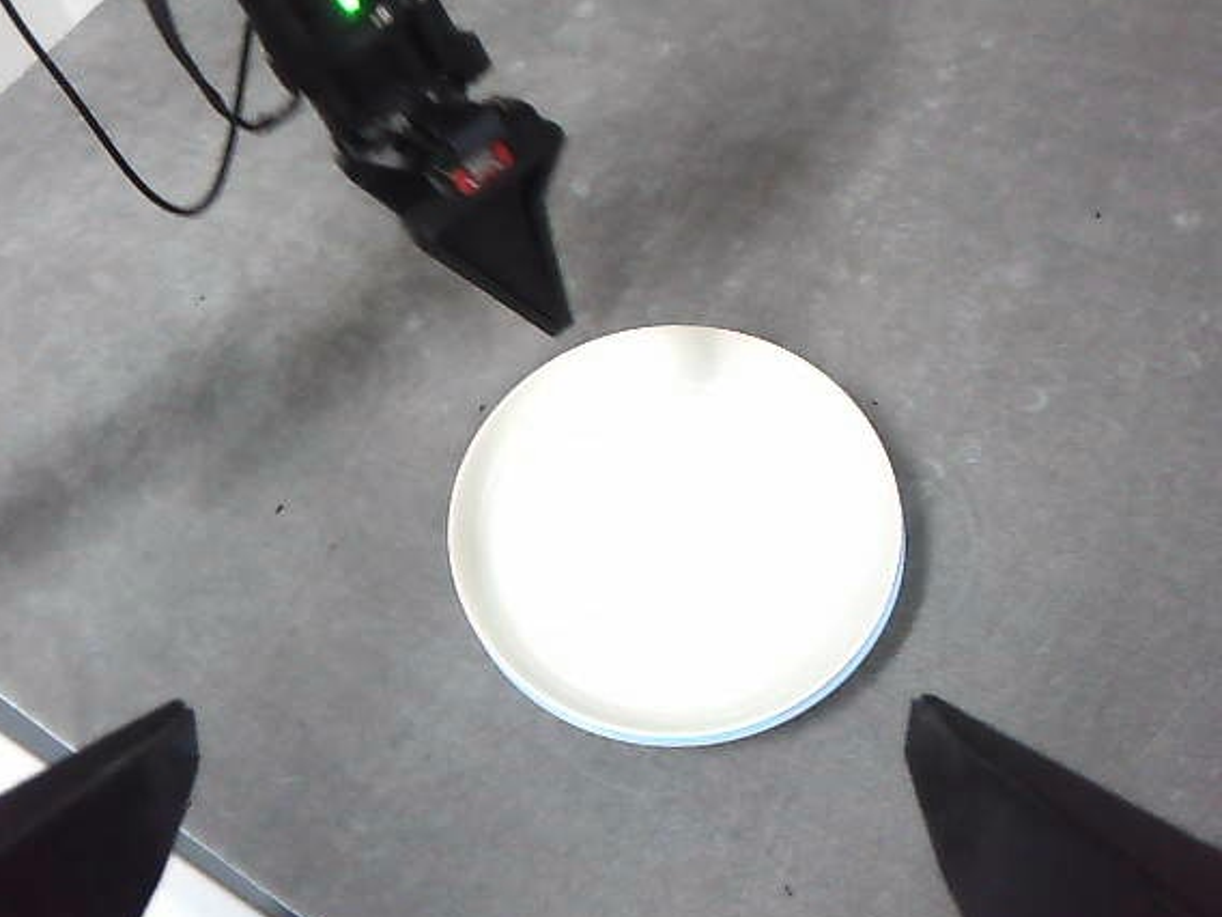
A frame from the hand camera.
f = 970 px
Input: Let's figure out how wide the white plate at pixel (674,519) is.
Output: Somewhere near 8.1 inches.
